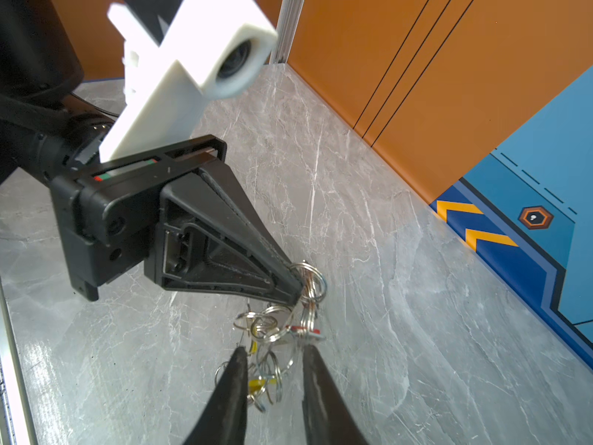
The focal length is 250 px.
**Question:** Say the depth of point 54,138. [millimetres] No need to be exact. Spell it out.
**Answer:** one hundred twenty-nine millimetres

**Question:** Say the depth of point 350,27. [millimetres] No need to be exact. Spell it out.
**Answer:** six hundred twenty millimetres

**Question:** Say the depth of point 458,418. [millimetres] No need to be exact. Spell it out.
**Answer:** three hundred seventy-three millimetres

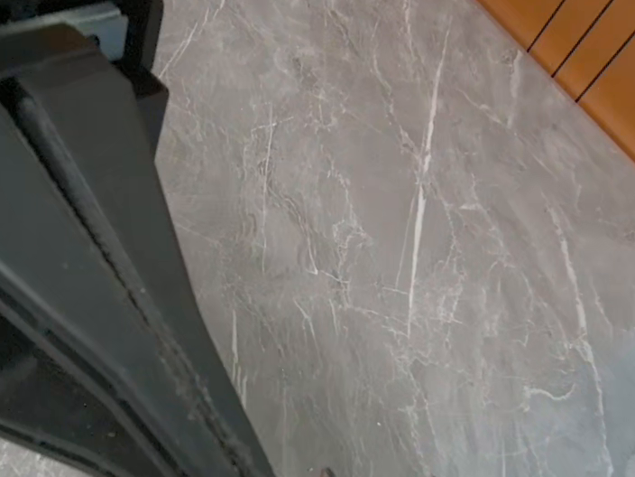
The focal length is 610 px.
**Question:** Say the depth of point 453,141. [millimetres] No need to be exact. Spell it out.
**Answer:** five hundred thirty-seven millimetres

**Question:** Say the depth of point 74,15. [millimetres] No need to be exact. Spell it out.
**Answer:** one hundred twenty-four millimetres

**Question:** Say the depth of point 231,168. [millimetres] No need to be exact. Spell it out.
**Answer:** four hundred twenty-eight millimetres

